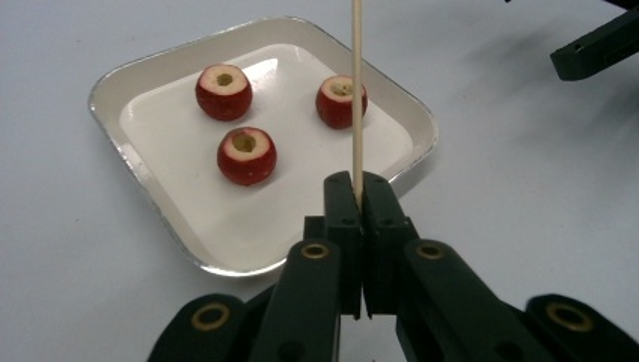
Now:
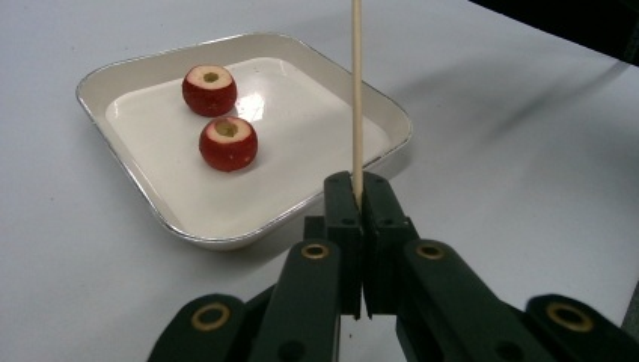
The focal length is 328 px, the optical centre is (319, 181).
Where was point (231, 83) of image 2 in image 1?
[246, 86]
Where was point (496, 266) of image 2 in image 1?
[520, 286]
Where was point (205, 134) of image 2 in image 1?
[223, 150]
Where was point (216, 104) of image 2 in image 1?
[231, 110]
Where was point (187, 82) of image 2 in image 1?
[201, 86]
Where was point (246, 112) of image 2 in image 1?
[262, 113]
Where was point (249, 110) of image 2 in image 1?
[265, 111]
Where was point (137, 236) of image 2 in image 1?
[162, 260]
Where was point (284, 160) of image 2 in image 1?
[303, 170]
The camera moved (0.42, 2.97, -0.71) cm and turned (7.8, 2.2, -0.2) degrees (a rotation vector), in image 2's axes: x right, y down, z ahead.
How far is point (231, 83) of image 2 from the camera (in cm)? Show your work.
In image 1: (246, 86)
Lens distortion: small
Without the rotation = (246, 86) rotated by (-7.8, -2.2, 0.2) degrees = (235, 132)
Parallax in y = 132 - 83 = 49 px
Pixels from centre = 132 - 181 = -49 px
Depth = (focal length · move down - pixels from centre · move ahead) / parallax = (328 · 2.97 - (-49) · (-0.71)) / 49 = (974.16 - 34.79) / 49 = 939.37 / 49 = 19.2 cm
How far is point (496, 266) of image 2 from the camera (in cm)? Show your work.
In image 1: (520, 286)
Lens distortion: small
Without the rotation = (520, 286) rotated by (-7.8, -2.2, 0.2) degrees = (513, 335)
Parallax in y = 335 - 266 = 69 px
Pixels from centre = 335 - 181 = 154 px
Depth = (focal length · move down - pixels from centre · move ahead) / parallax = (328 · 2.97 - 154 · (-0.71)) / 69 = (974.16 - (-109.34)) / 69 = 1083.5 / 69 = 15.7 cm
